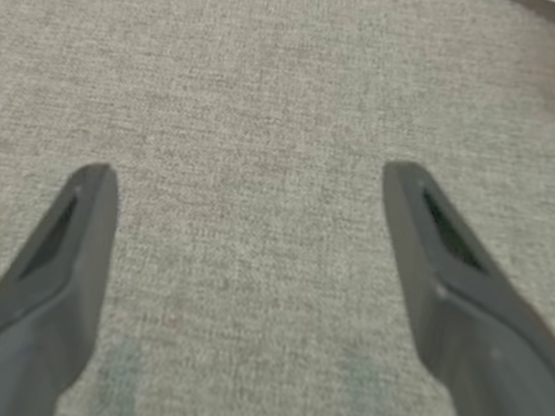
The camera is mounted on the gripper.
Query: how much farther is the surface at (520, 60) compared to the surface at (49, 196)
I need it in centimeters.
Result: 4.3 centimetres.
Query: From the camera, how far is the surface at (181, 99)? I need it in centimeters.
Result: 17.6 centimetres.
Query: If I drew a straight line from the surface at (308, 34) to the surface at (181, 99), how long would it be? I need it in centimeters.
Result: 4.7 centimetres.
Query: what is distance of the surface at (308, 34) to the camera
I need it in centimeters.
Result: 19.6 centimetres.
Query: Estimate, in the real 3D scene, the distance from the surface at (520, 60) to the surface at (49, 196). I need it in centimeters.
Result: 14.0 centimetres.
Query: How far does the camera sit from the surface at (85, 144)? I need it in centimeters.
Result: 16.4 centimetres.
